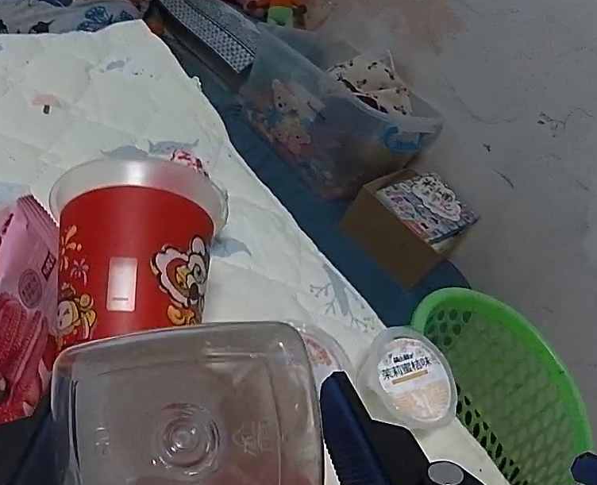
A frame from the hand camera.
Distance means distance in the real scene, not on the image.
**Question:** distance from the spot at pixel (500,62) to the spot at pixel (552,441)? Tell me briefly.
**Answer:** roughly 32.8 in

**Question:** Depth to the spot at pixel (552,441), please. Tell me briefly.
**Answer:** That's 18.9 in.

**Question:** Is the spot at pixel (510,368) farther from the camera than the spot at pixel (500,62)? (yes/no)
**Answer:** No

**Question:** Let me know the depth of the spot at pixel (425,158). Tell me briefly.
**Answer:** I'd say 46.8 in.

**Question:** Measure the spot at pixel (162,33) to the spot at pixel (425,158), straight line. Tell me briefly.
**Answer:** Estimated: 36.4 in.

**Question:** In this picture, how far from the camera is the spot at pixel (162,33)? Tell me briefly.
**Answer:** The spot at pixel (162,33) sits about 57.3 in away.

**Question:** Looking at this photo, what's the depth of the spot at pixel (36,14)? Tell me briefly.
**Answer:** Depth: 43.8 in.

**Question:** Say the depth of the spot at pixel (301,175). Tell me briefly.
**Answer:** About 43.4 in.

